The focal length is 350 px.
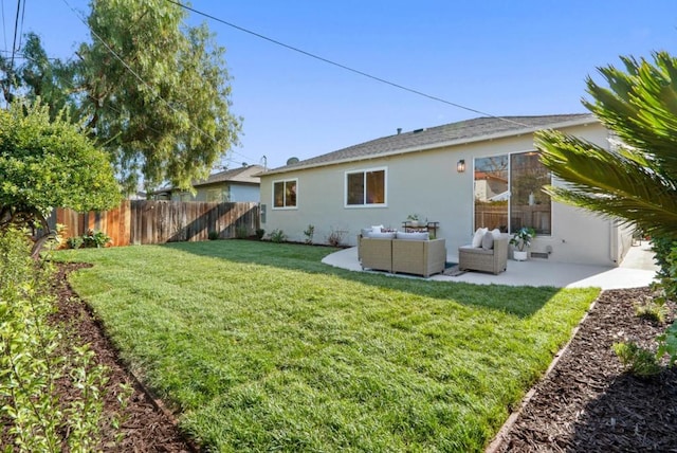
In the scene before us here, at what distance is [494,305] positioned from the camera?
174 inches

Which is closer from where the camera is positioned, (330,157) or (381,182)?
(381,182)

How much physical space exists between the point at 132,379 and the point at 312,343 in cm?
148

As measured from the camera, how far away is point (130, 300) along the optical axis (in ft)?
15.2

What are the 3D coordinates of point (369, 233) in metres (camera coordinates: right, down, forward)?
(0.67, 0.15, 7.43)

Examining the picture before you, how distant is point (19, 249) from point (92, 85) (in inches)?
354

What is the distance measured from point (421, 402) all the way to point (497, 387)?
2.02 feet

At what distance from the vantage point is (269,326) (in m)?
3.70

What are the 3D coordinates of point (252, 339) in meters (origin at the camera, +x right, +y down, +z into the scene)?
(-0.84, 1.09, 3.37)

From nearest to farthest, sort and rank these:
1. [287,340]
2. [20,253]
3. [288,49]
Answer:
[287,340] → [20,253] → [288,49]

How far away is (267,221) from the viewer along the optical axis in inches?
611

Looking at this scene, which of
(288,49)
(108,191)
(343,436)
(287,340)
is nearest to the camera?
(343,436)

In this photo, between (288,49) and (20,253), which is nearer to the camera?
(20,253)

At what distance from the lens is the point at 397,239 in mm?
6832

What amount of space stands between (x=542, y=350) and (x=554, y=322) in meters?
0.93

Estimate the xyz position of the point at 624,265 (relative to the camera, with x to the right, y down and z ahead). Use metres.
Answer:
(6.24, 0.84, 7.59)

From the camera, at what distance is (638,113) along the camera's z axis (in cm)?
184

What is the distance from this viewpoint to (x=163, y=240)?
13.1 meters

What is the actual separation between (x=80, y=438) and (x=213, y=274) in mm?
5112

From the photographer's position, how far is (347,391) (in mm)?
2457

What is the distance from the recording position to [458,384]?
2.52 meters

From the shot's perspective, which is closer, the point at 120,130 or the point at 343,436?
the point at 343,436

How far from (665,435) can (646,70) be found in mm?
2112
